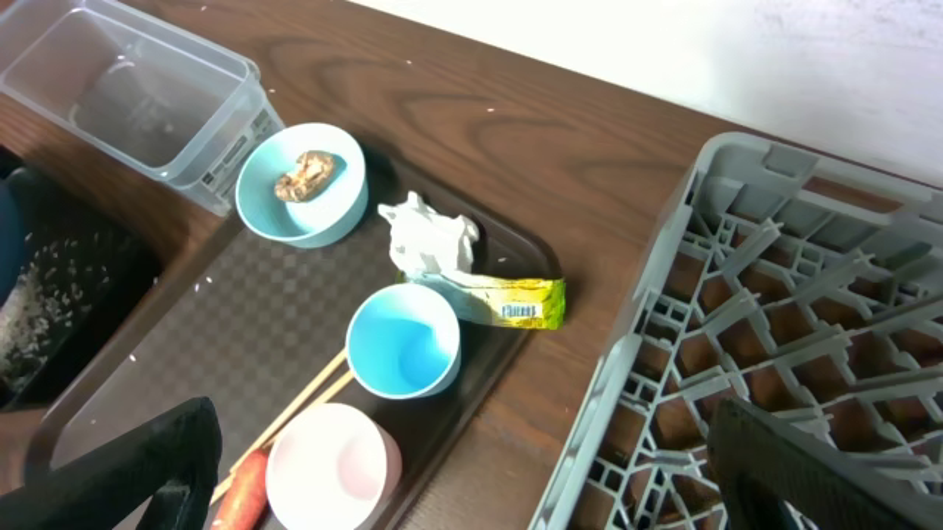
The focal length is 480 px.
Query: Say the depth of the small light-blue bowl at pixel (313, 223). Answer in centimeters. Answer in a sentence.
Result: Relative to the camera, the small light-blue bowl at pixel (313, 223) sits at a depth of 46 cm.
Query: How far am I from the checker-textured brown serving tray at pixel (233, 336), measured at the fingertips? Answer in centimeters. Answer in a sentence.
Result: The separation between the fingertips and the checker-textured brown serving tray measures 39 cm.
Query: Left or right of the gripper: the small light-blue bowl at pixel (313, 223)? Answer in a sentence.
Result: Relative to the end effector, the small light-blue bowl at pixel (313, 223) falls on the left.
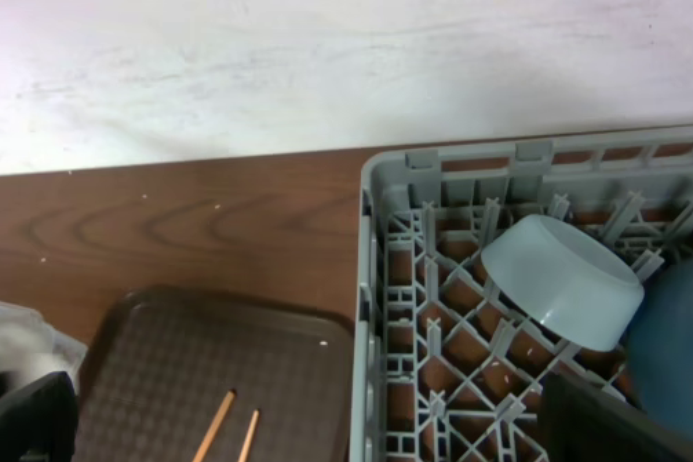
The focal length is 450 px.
Query: Say the depth of the large blue round dish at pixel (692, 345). Answer in centimeters. Answer in a sentence.
Result: Relative to the camera, the large blue round dish sits at a depth of 29 cm.
Query: Left or right of the gripper: the large blue round dish? Answer in a sentence.
Result: Relative to the end effector, the large blue round dish falls on the right.
